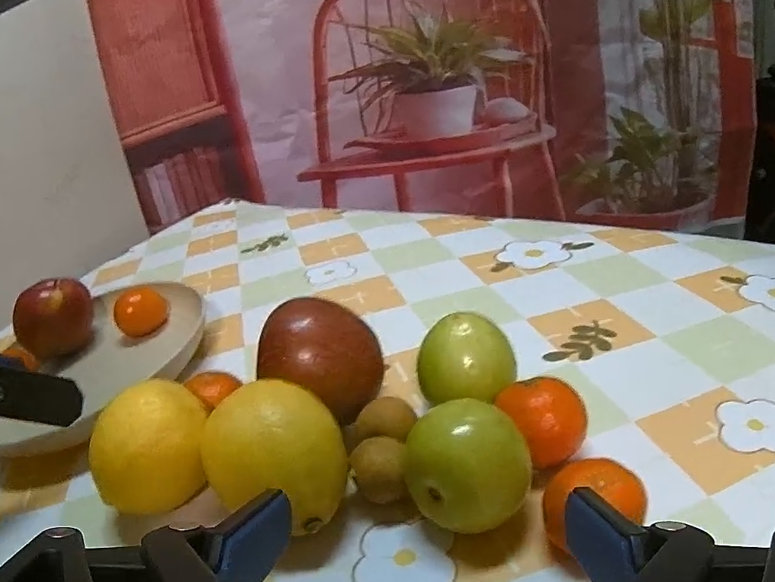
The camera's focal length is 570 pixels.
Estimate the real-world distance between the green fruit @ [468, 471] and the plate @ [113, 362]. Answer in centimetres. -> 29.4 centimetres.
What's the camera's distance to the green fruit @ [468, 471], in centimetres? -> 18.6 centimetres.
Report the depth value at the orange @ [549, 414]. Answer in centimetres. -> 21.7 centimetres.
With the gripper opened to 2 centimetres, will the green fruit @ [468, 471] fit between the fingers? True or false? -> False.
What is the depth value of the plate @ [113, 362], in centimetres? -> 35.8 centimetres.
